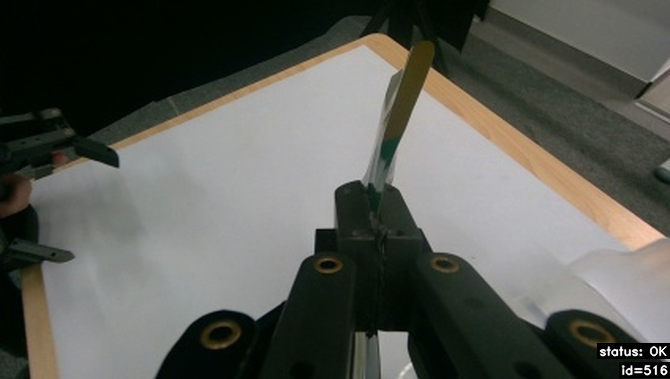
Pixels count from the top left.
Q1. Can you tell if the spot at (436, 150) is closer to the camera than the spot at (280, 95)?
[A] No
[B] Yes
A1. B

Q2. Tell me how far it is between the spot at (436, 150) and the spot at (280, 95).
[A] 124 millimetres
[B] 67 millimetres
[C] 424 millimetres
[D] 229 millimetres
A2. D

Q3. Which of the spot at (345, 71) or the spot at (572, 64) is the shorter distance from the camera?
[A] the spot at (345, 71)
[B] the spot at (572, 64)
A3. A

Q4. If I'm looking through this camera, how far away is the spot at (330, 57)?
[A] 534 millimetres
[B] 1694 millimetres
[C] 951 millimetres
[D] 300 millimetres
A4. A

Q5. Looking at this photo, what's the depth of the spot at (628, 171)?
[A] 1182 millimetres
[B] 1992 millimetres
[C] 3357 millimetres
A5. A

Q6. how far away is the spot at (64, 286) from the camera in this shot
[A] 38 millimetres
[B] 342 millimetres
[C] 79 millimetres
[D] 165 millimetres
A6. B

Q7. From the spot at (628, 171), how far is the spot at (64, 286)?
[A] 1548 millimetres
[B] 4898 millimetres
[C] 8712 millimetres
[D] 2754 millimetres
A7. A

